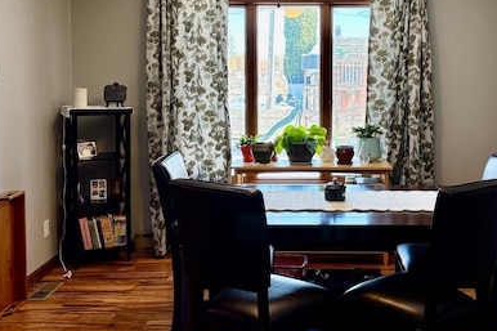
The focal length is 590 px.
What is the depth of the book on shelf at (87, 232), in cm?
424.6
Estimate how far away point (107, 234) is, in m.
4.305
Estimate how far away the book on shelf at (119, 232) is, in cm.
434.8
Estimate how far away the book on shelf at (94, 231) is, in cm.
427.3
